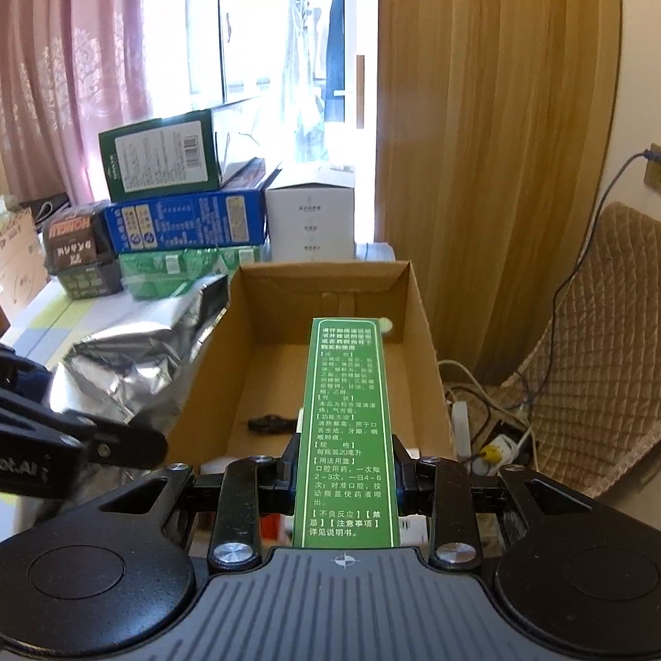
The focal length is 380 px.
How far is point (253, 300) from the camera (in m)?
0.476
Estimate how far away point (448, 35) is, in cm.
47.3
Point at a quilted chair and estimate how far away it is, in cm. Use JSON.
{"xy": [640, 346], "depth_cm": 49.4}
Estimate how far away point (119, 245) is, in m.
0.556
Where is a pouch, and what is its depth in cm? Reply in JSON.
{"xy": [142, 356], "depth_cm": 14.1}
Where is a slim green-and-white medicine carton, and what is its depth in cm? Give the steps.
Pixel: (345, 422)
Opposite edges: (301, 433), (391, 433)
Span in pixels = 391 - 301 = 90 px
Real span ≈ 2.6 cm
Distance = focal length * real span / span in pixels = 380 * 2.6 / 90 = 11.0 cm
